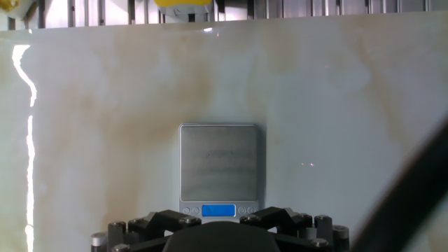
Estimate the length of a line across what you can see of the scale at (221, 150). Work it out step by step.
Actual span ≈ 11.4 cm
Edges: (179, 172), (264, 172)
Span in the image = 264 - 179 = 85 px
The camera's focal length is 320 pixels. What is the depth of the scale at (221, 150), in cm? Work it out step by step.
Depth = focal length * actual span / span in the image = 320 * 11.4 / 85 = 42.9 cm
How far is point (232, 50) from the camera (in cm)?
42.8
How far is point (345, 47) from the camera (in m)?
0.43
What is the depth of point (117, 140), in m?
0.42
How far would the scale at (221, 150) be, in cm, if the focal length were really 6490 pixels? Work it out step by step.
Depth = focal length * actual span / span in the image = 6490 * 11.4 / 85 = 870.4 cm
